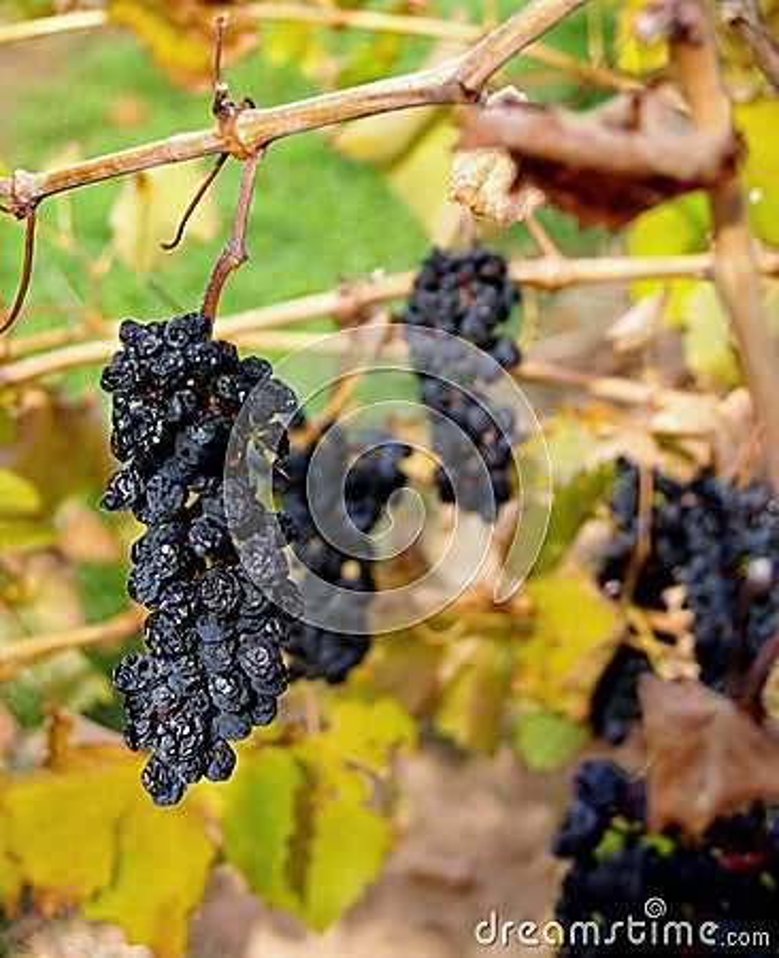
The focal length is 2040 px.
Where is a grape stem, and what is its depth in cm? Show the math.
Location: (235, 239)
Endpoints: (211, 326), (260, 150)
Apparent span = √((260 - 211)² + (326 - 150)²) = 183 px
True span ≈ 6.3 cm
Distance = focal length · true span / apparent span = 2040 · 6.3 / 183 = 70.2 cm
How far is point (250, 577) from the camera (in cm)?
72.1
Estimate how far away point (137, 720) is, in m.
0.73
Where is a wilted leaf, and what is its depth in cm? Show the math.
Location: (605, 154)
Endpoints: (460, 141), (735, 167)
Apparent span = √((735 - 460)² + (167 - 141)²) = 276 px
True span ≈ 8.3 cm
Distance = focal length · true span / apparent span = 2040 · 8.3 / 276 = 61.3 cm
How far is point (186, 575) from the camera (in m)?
0.72
